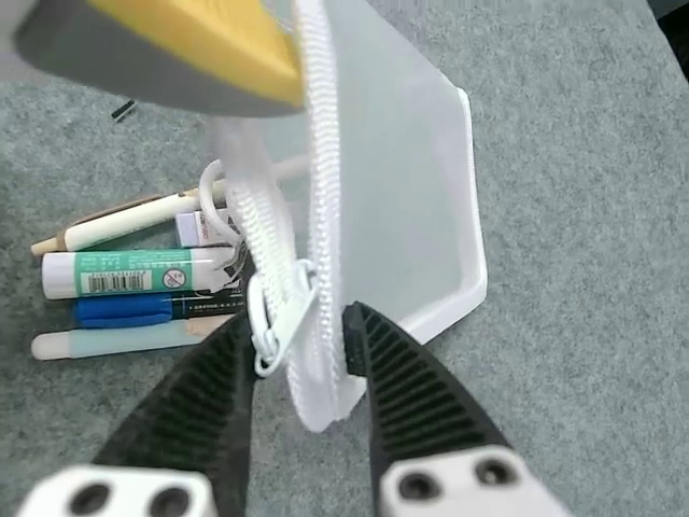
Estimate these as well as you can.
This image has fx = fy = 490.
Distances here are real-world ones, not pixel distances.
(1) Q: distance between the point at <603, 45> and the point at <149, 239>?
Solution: About 342mm apart.
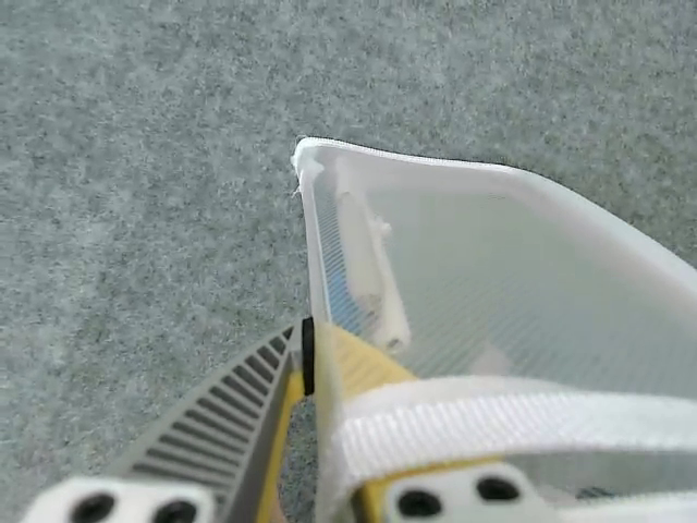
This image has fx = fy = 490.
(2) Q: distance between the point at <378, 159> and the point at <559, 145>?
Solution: About 113mm apart.
